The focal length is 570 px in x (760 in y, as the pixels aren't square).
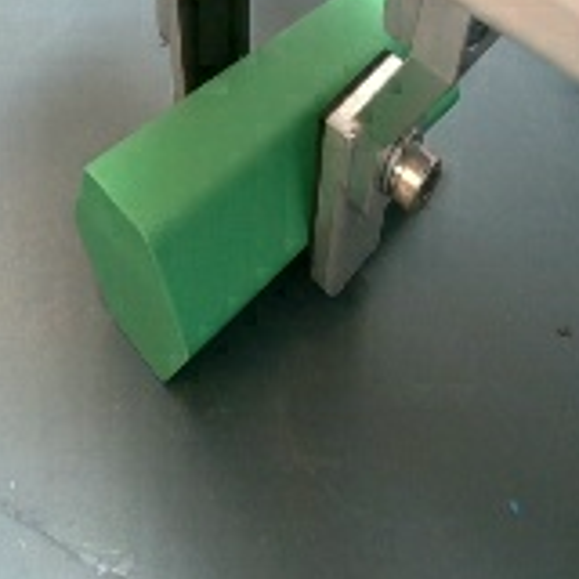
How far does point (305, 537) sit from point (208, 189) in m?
0.06

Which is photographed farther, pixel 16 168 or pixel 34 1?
pixel 34 1

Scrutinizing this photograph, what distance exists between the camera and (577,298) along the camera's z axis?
154mm

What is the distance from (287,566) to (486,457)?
0.160 feet

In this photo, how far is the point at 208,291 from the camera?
0.12m

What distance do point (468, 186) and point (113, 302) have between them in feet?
0.35

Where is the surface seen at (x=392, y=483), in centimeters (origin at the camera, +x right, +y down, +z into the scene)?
(2.2, 3.1, 12.3)

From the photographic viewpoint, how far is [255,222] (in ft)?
0.42

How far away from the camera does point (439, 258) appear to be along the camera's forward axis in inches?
6.18

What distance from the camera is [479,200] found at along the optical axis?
0.17 m

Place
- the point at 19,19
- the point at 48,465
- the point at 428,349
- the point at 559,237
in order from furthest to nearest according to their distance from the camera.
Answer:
the point at 19,19 → the point at 559,237 → the point at 428,349 → the point at 48,465

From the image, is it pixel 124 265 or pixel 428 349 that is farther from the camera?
pixel 428 349

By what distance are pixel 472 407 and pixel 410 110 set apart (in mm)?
54

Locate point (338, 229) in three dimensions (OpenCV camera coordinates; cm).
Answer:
(1.1, -1.0, 13.2)

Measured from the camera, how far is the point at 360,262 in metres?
0.14

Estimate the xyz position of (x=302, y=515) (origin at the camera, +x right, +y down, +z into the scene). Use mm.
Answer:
(3, 35, 118)

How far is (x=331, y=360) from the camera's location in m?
0.14

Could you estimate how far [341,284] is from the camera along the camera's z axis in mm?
143

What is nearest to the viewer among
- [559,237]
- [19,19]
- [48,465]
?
[48,465]

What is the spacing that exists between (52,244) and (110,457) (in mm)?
52

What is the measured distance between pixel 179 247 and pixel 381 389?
0.05 meters

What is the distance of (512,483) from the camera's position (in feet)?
0.41

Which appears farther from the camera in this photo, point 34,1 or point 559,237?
point 34,1
